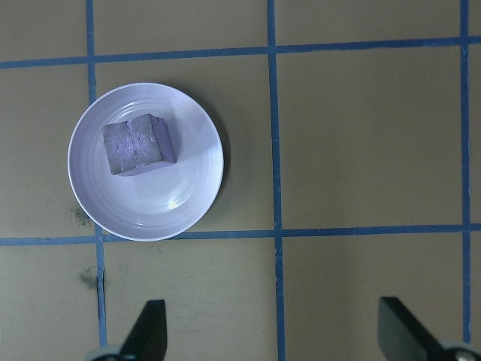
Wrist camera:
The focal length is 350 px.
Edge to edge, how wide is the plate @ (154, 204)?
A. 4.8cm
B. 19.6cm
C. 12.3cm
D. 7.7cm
B.
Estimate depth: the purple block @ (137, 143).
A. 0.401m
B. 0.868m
A.
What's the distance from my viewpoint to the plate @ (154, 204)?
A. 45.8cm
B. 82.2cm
A.
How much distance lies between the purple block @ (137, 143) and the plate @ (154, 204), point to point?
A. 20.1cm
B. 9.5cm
B.
